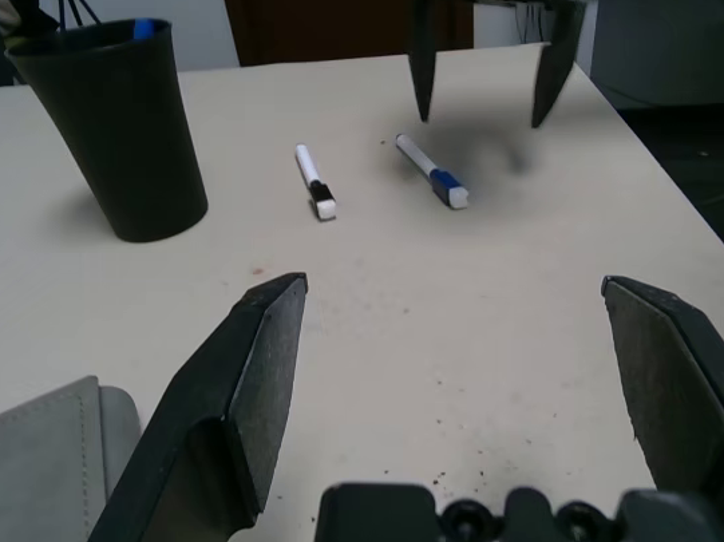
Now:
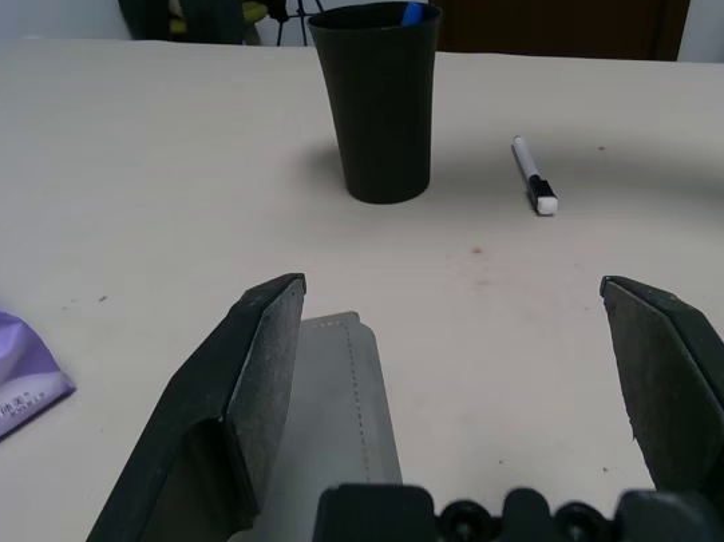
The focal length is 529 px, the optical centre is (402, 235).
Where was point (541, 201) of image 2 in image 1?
[320, 206]
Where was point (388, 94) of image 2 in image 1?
[127, 120]
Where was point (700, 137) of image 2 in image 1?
[470, 119]
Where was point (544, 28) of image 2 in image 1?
[349, 35]
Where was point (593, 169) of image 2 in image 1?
[375, 165]
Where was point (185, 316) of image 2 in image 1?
out of view
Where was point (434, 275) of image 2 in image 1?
[211, 306]
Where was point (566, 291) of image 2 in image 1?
[348, 292]
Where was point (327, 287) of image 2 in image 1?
[86, 347]
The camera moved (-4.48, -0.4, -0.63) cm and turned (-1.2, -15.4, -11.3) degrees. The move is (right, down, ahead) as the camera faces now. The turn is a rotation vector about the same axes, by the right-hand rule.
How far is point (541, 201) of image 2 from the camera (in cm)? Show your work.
In image 1: (320, 206)
Lens distortion: small
With the camera's turn undone = (320, 206) rotated by (1.2, 15.4, 11.3) degrees = (471, 194)
Disparity in x = 471 − 541 = -70 px
Pixels from centre = 471 − 402 = 69 px
Depth = (focal length × move right − pixels from centre × move ahead) ÷ disparity = (529 × (-4.48) − 69 × (-0.63)) ÷ (-70) = (-2369.92 − (-43.47)) ÷ (-70) = -2326.45 ÷ (-70) = 33.2 cm
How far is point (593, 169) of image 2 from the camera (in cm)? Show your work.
In image 1: (375, 165)
Lens distortion: small
With the camera's turn undone = (375, 165) rotated by (1.2, 15.4, 11.3) degrees = (534, 162)
Disparity in x = 534 − 593 = -59 px
Pixels from centre = 534 − 402 = 132 px
Depth = (focal length × move right − pixels from centre × move ahead) ÷ disparity = (529 × (-4.48) − 132 × (-0.63)) ÷ (-59) = (-2369.92 − (-83.16)) ÷ (-59) = -2286.76 ÷ (-59) = 38.8 cm
